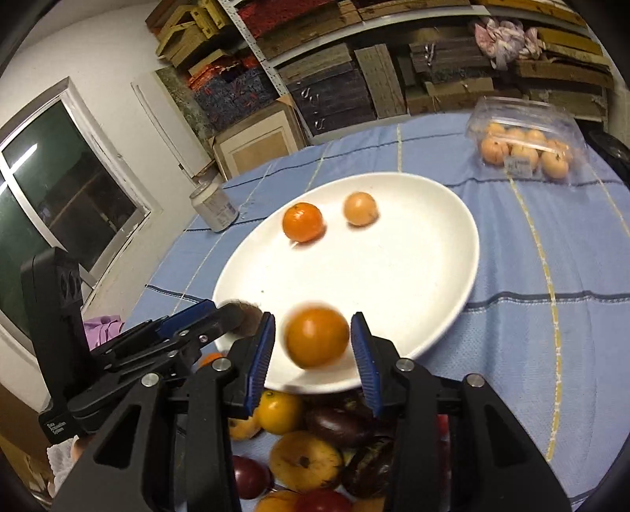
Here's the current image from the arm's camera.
**what is distance between the point at (337, 198) and the blurred orange fruit @ (317, 338)
Give it in millimeters.**
216 mm

**what is distance between the point at (152, 245) and the paler small fruit @ (359, 208)
Give it in millimeters.**
1325 mm

**what is distance between the point at (282, 412) and the point at (183, 297)
Give it in millimeters.**
286 mm

**what is distance between the point at (193, 390) and the point at (475, 265)
Give it in millimeters.**
162 mm

